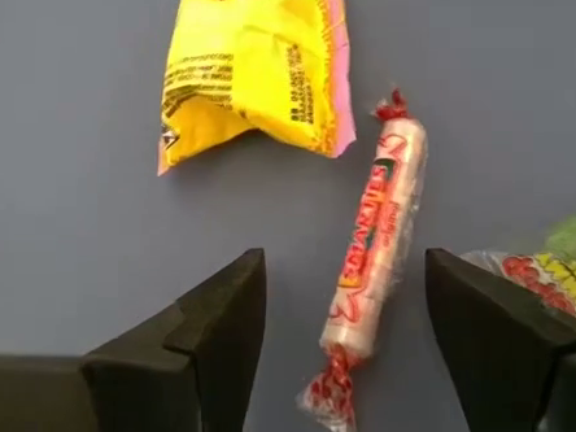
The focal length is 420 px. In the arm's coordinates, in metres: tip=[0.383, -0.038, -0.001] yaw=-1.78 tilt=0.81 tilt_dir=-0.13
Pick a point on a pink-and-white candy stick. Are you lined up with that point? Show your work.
Pink-and-white candy stick: pixel (378, 245)
Spot straight below the gripper: (347, 275)
Offset right in the picture ~ 0.008 m
Offset up in the picture ~ 0.005 m
Picture right, in the arm's axes = (cos(yaw), sin(yaw)) = (cos(-1.78), sin(-1.78)) = (-0.208, -0.978)
Picture up, in the arm's axes = (-sin(yaw), cos(yaw)) = (0.978, -0.208)
Move = offset right * picture right + offset up * picture up = 0.008 * (-0.208, -0.978) + 0.005 * (0.978, -0.208) = (0.003, -0.009) m
New position = tip + move = (0.383, -0.038) + (0.003, -0.009) = (0.386, -0.047) m
Distance to move = sqrt(0.003**2 + (-0.009)**2) = 0.009 m
Lined up (within 0.02 m)? 0.009 < 0.02, so yes
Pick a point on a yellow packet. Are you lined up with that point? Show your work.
Yellow packet: pixel (252, 61)
Spot straight below the gripper: (347, 275)
Offset right in the picture ~ -0.022 m
Offset up in the picture ~ 0.051 m
Picture right, in the arm's axes = (cos(yaw), sin(yaw)) = (cos(-1.78), sin(-1.78)) = (-0.208, -0.978)
Picture up, in the arm's axes = (-sin(yaw), cos(yaw)) = (0.978, -0.208)
Move = offset right * picture right + offset up * picture up = -0.022 * (-0.208, -0.978) + 0.051 * (0.978, -0.208) = (0.054, 0.011) m
New position = tip + move = (0.383, -0.038) + (0.054, 0.011) = (0.437, -0.027) m
Distance to move = sqrt(0.054**2 + 0.011**2) = 0.055 m
Lined up (within 0.02 m)? 0.055 >= 0.02, so no
